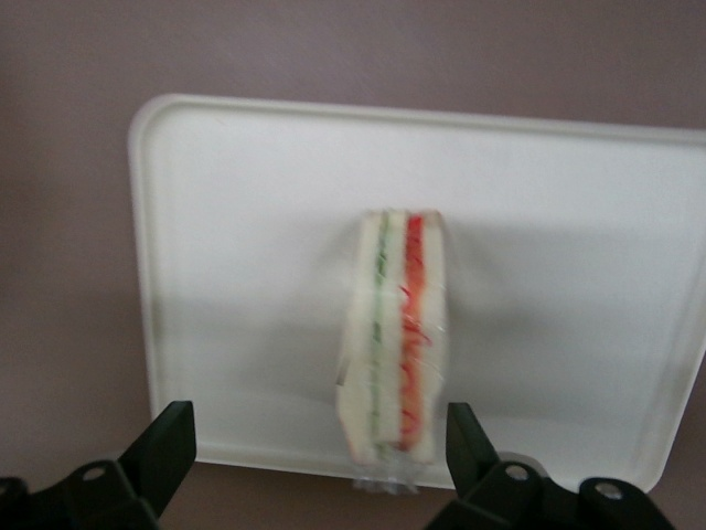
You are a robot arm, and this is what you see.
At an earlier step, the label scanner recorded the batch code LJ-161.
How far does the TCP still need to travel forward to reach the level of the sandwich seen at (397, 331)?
2.4 inches.
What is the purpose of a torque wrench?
A torque wrench is used to tighten a fastener to a specified torque.
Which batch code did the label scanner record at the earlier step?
The label scanner recorded the batch code LJ-161.
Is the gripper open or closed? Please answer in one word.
Open
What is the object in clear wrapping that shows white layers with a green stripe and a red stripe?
It is a wrapped sandwich.
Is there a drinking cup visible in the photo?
No, there is not.
